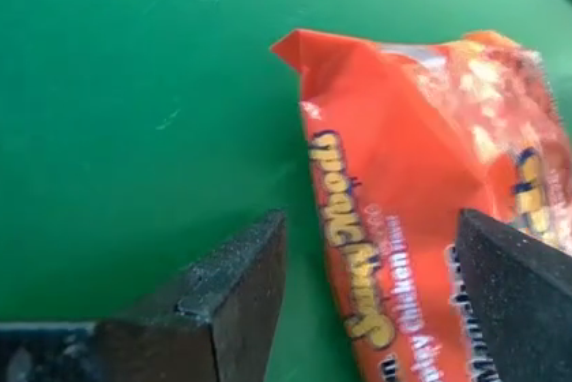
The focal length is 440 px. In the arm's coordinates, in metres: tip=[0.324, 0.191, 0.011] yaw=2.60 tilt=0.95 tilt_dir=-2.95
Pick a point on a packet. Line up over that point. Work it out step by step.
Packet: pixel (439, 228)
Spot straight below the gripper: (374, 227)
Error right in the picture ≈ 0.012 m
Error up in the picture ≈ -0.001 m
Picture right, in the arm's axes = (cos(yaw), sin(yaw)) = (cos(2.60), sin(2.60)) = (-0.857, 0.516)
Picture up, in the arm's axes = (-sin(yaw), cos(yaw)) = (-0.516, -0.857)
Move = error right * picture right + error up * picture up = 0.012 * (-0.857, 0.516) + (-0.001) * (-0.516, -0.857) = (-0.010, 0.007) m
Goal = tip + move = (0.324, 0.191) + (-0.010, 0.007) = (0.314, 0.198) m
Length of the move = sqrt((-0.010)^2 + 0.007^2) = 0.012 m
Already lined up (within 0.02 m)? 0.012 < 0.02, so yes
